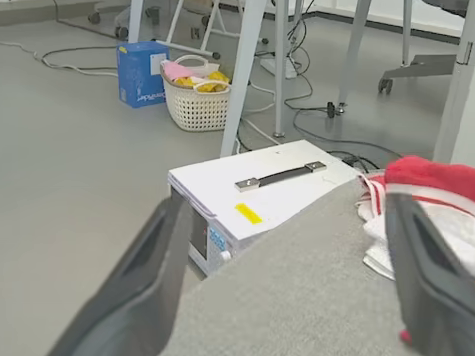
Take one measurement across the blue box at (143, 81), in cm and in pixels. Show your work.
Real size ≈ 21.3 cm
Edge pixels: (143, 41), (143, 106)
Size in the image = 106 - 41 = 65 px
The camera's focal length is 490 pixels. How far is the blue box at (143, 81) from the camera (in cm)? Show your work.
Depth = focal length × real size / size in the image = 490 × 21.3 / 65 = 160.6 cm
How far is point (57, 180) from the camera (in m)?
1.24
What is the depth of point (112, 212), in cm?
111.6
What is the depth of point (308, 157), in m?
1.01
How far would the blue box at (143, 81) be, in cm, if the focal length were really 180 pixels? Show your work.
Depth = focal length × real size / size in the image = 180 × 21.3 / 65 = 59.0 cm
